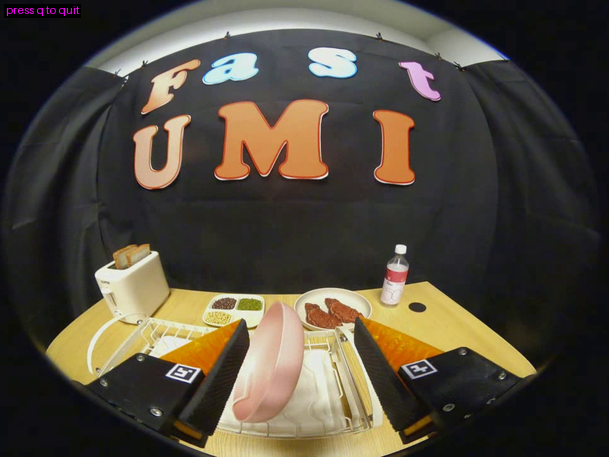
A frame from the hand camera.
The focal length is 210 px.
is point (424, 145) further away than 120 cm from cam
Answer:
nope
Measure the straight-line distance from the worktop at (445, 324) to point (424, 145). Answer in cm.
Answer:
64.1 cm
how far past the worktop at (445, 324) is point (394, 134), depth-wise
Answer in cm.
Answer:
19.3 cm
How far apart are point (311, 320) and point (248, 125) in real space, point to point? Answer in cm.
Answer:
64.6 cm
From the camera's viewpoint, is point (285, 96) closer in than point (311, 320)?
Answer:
nope
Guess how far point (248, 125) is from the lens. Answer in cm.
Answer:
54.7 cm
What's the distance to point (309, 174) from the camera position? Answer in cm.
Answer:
59.3 cm
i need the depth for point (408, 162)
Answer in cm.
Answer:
59.6 cm
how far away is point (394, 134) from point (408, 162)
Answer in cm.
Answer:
11.9 cm
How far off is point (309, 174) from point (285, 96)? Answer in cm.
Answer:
31.5 cm
